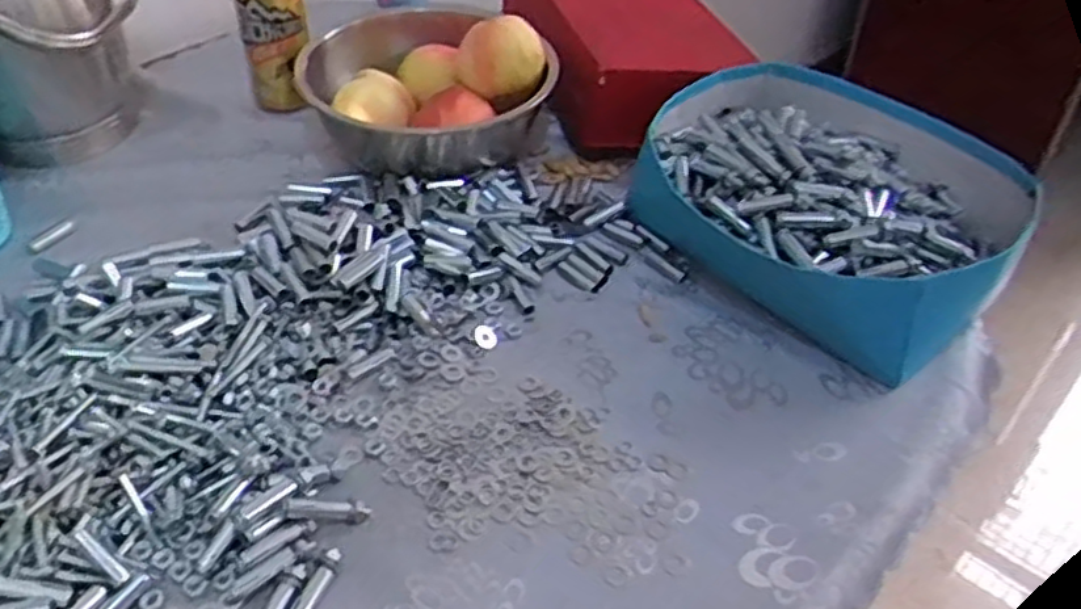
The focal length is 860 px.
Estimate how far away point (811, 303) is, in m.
0.671
